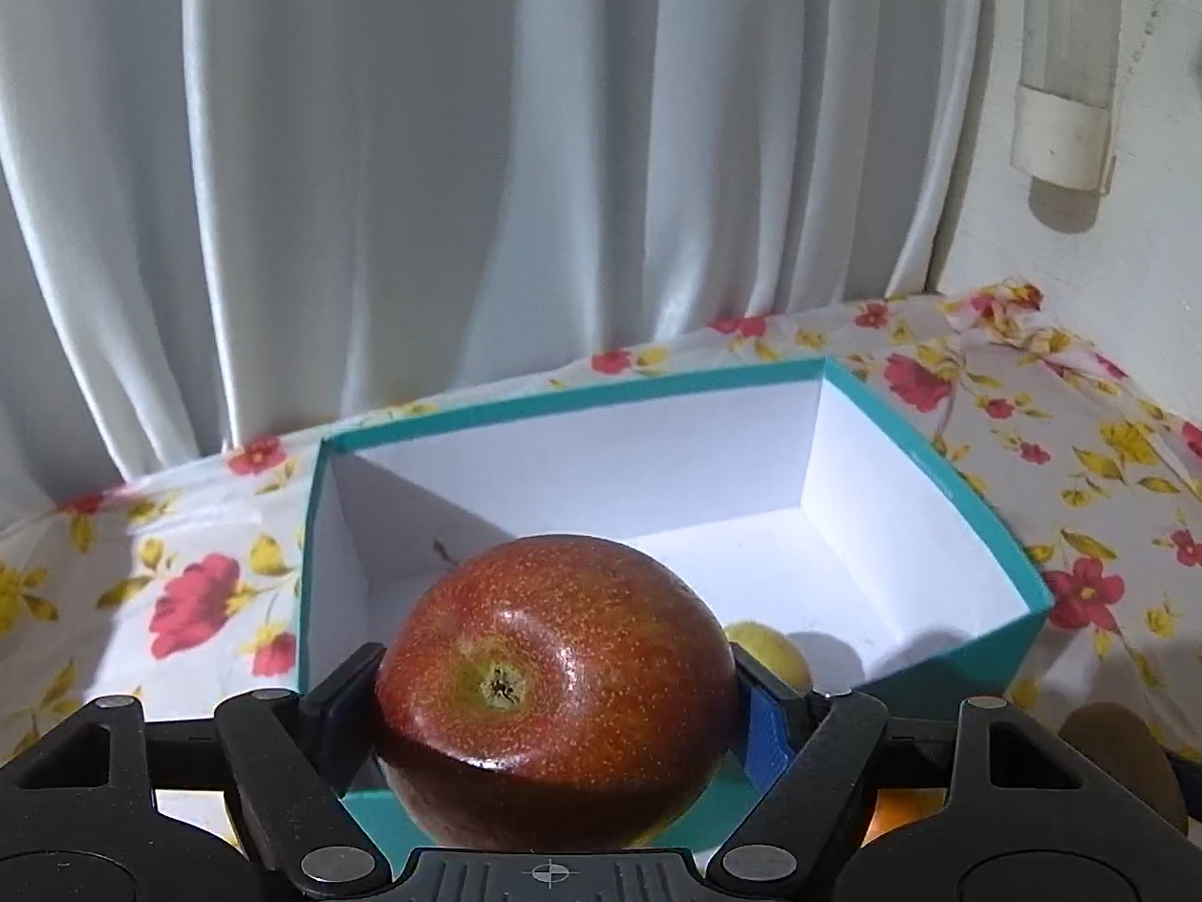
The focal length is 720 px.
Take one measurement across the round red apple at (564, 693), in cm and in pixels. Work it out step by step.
Real size ≈ 5.9 cm
Endpoints: (375, 688), (737, 698)
Size in pixels = √((737 − 375)² + (698 − 688)²) = 362 px
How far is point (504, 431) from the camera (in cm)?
36.9
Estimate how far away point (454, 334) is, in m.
0.552
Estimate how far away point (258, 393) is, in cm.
49.2
